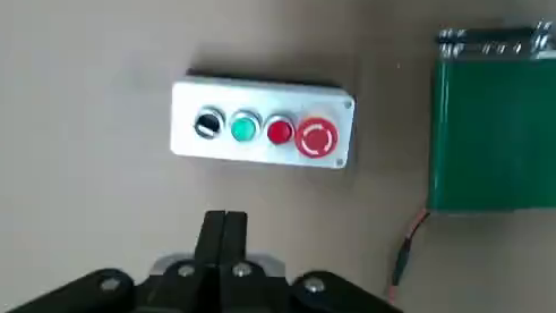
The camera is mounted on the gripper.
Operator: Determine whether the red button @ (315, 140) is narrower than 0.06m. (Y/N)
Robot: Y
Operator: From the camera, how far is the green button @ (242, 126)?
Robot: ~0.403m
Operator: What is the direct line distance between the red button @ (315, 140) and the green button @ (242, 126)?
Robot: ~0.067m
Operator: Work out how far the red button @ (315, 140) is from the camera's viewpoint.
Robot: ~0.397m
